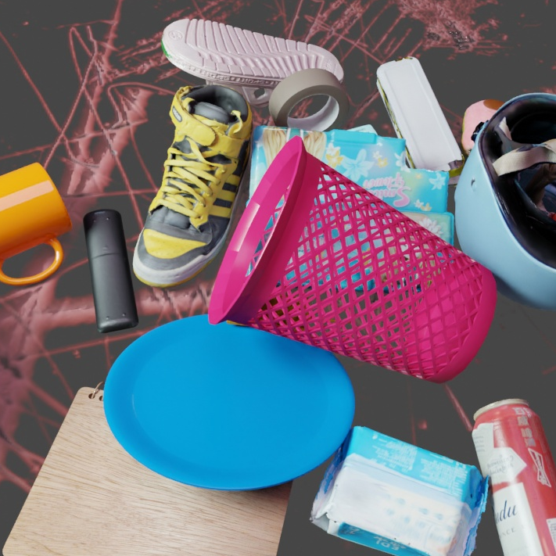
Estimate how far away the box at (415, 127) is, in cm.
93.3
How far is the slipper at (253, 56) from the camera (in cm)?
91.8
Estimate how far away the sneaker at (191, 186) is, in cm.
76.9
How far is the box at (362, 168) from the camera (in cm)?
78.6
